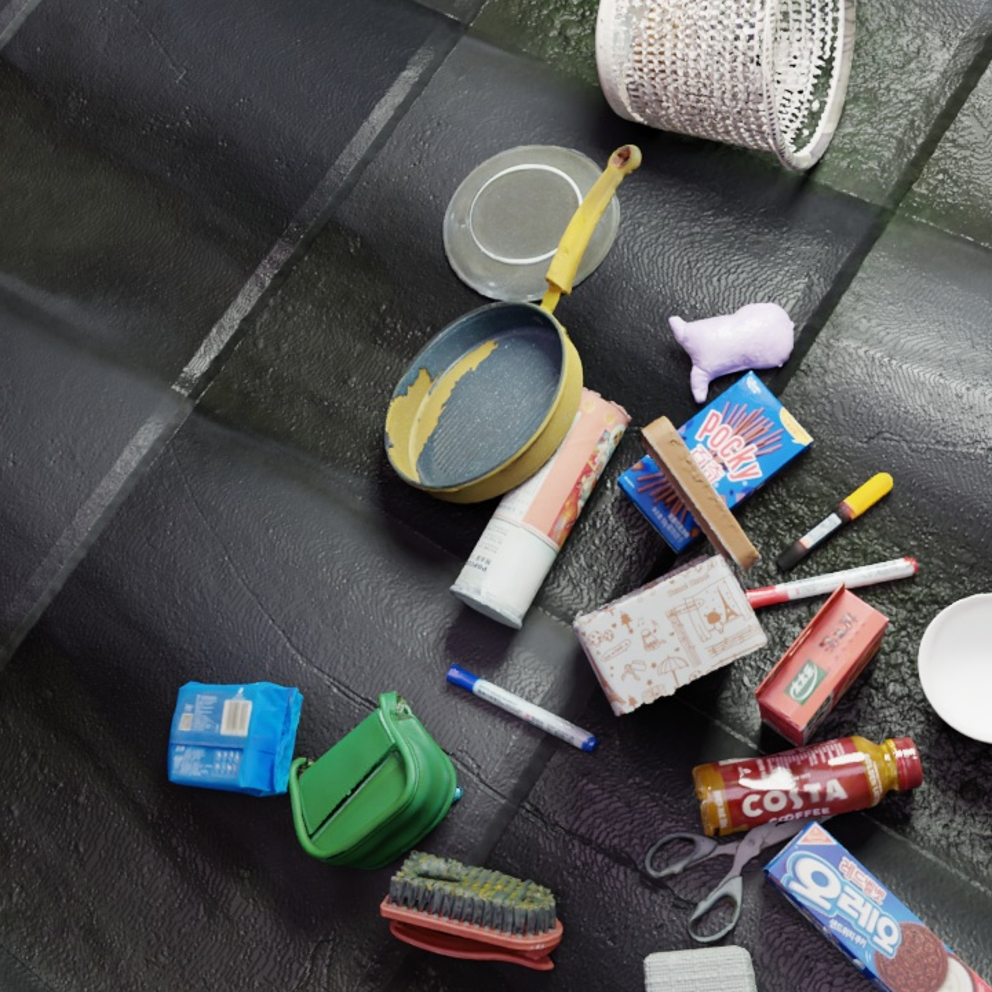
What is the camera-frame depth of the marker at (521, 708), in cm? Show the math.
Edges: (446, 671), (596, 746)
Real size across the view ≈ 14.5 cm
Apparent size = √((596 - 446)² + (746 - 671)²) = 168 px
Focal length ≈ 1260 px
Depth = focal length · real size / apparent size = 1260 · 14.5 / 168 = 108.8 cm
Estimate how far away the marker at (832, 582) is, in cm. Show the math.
Edges: (748, 600), (918, 565)
Real size across the view ≈ 14.8 cm
Apparent size = √((918 - 748)² + (600 - 565)²) = 174 px
Depth = focal length · real size / apparent size = 1260 · 14.8 / 174 = 107.2 cm
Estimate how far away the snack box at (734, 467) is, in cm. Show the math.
Edges: (644, 516), (781, 402)
Real size across the view ≈ 15.9 cm
Apparent size = √((781 - 644)² + (516 - 402)²) = 178 px
Depth = focal length · real size / apparent size = 1260 · 15.9 / 178 = 112.6 cm
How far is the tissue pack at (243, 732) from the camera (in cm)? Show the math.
Edges: (169, 738), (296, 738)
Real size across the view ≈ 11.1 cm
Apparent size = 296 - 169 = 127 px
Depth = focal length · real size / apparent size = 1260 · 11.1 / 127 = 110.1 cm
